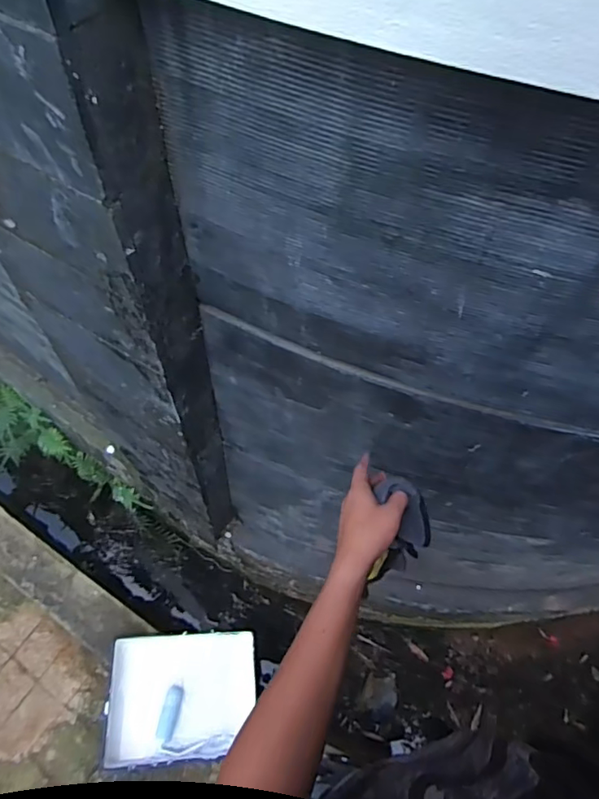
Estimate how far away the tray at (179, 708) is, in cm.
130.7
